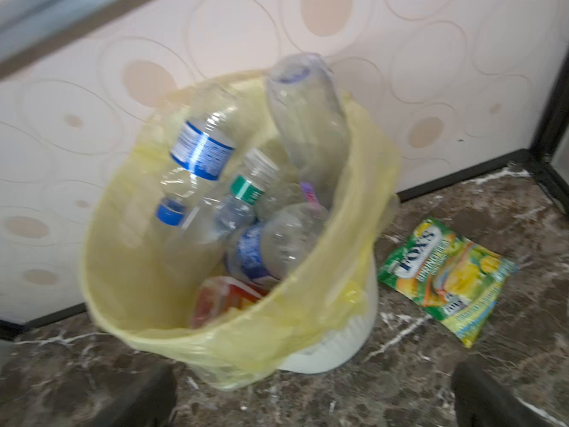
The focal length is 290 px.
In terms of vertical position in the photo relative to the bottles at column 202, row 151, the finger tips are further down.
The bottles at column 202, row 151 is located 26.0 cm from the end effector's fingertips.
